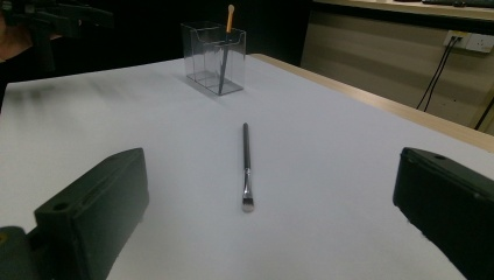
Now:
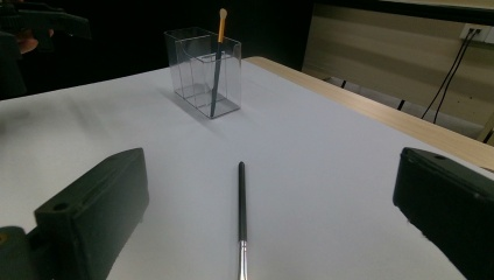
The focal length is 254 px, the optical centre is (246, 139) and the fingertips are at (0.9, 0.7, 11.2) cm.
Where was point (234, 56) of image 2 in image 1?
[240, 44]
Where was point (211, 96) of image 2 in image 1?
[219, 79]
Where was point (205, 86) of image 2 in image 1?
[214, 73]
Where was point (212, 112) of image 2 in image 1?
[220, 90]
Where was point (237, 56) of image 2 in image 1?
[242, 44]
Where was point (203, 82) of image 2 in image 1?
[212, 70]
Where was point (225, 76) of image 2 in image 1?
[231, 64]
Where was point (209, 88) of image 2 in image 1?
[217, 73]
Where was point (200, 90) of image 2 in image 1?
[210, 75]
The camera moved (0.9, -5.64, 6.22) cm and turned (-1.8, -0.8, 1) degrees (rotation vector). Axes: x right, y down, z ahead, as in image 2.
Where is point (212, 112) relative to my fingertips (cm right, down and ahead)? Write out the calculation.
In image 1: (220, 90)
Lens distortion: small
Without the rotation = (220, 90) rotated by (1.8, 0.8, -1) degrees = (222, 82)
Shift in y = 82 − 112 = -30 px
Pixels from centre = 82 − 139 = -57 px
Depth = (focal length × move down − pixels from centre × move ahead) ÷ shift = (254 × (-5.64) − (-57) × 6.22) ÷ (-30) = (-1432.56 − (-354.54)) ÷ (-30) = -1078.02 ÷ (-30) = 35.9 cm
Right of the camera = (x − centre x) × depth ÷ focal length = (212 − 246) × 35.9 ÷ 254 = -4.8 cm
Down from the camera = (y − centre y) × depth ÷ focal length = (112 − 139) × 35.9 ÷ 254 = -3.8 cm
From the fingertips = (right, down, depth) − fingertips = (-4.8, -3.8, 35.9) − (0.9, 0.7, 11.2) = (-5.7, -4.5, 24.7) cm
Between the fingers? no
